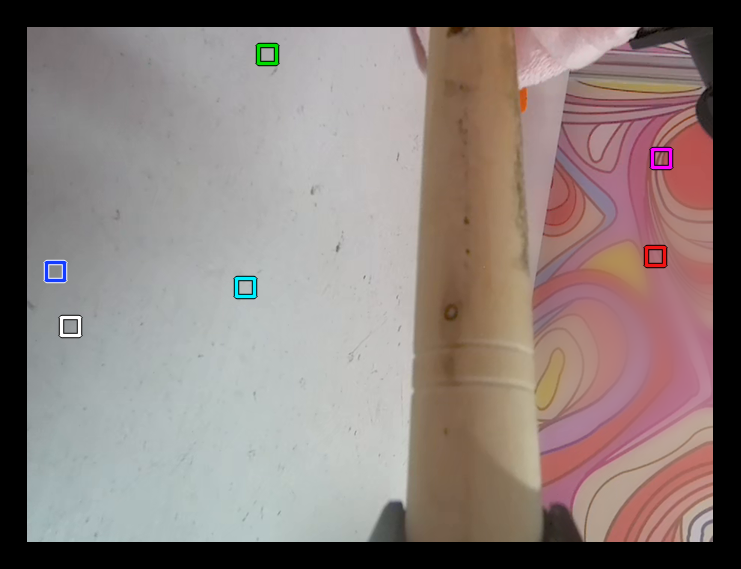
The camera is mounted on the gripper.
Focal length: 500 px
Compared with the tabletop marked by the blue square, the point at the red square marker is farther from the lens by 60.9 cm.
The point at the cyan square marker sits 17.6 cm from the camera.
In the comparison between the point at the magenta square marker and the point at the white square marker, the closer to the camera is the point at the white square marker.
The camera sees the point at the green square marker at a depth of 16.3 cm.
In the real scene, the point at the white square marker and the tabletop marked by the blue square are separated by 1.3 cm, point to point.
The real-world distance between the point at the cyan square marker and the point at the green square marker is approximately 7.0 cm.
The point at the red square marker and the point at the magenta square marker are 16.0 cm apart.
